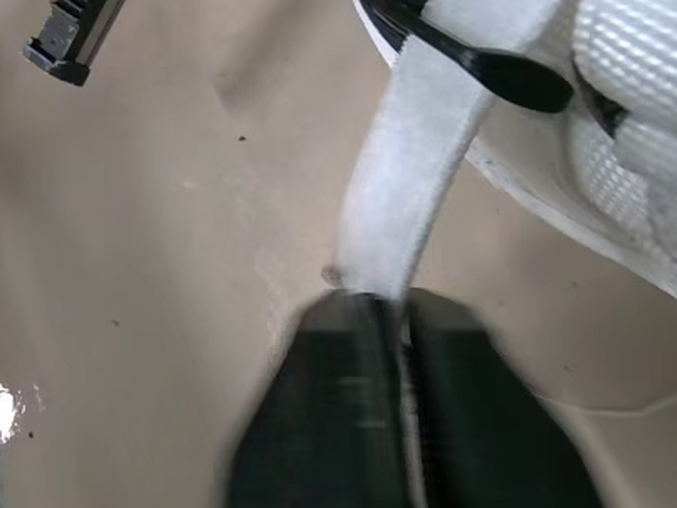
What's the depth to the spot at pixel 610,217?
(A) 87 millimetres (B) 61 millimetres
(A)
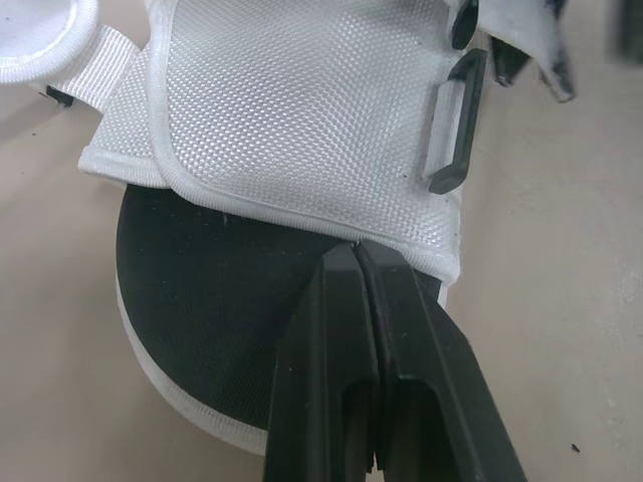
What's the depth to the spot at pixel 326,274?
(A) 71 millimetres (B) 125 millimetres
(A)
